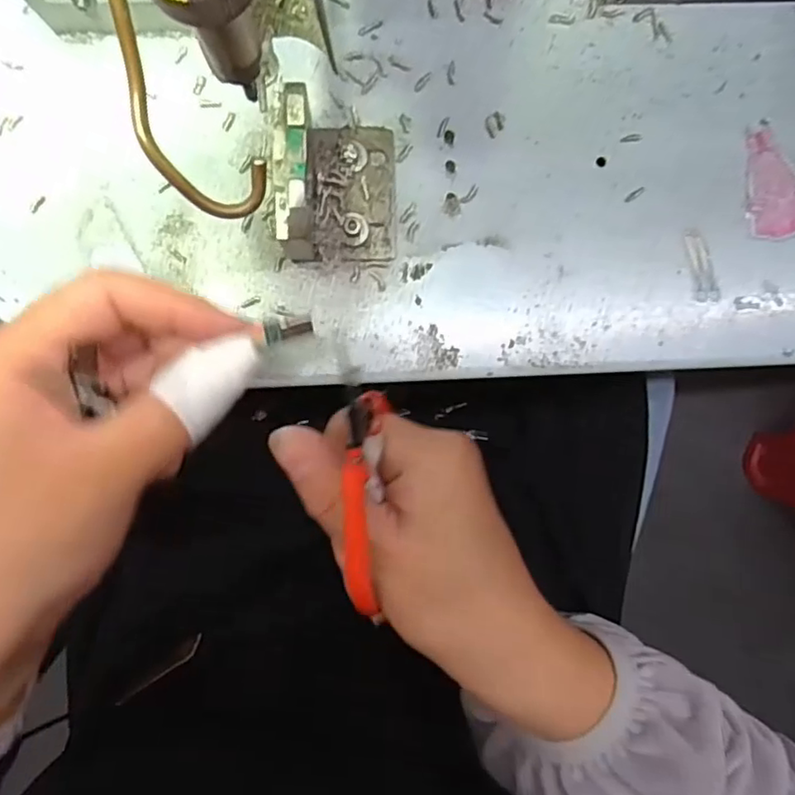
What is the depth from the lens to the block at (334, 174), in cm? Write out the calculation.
Edge pixels: (303, 83), (303, 263)
Actual size across the line of sight ≈ 6.3 cm
Apparent size = 263 − 83 = 180 px
Focal length ≈ 610 px
Depth = focal length × actual size / apparent size = 610 × 6.3 / 180 = 21.4 cm
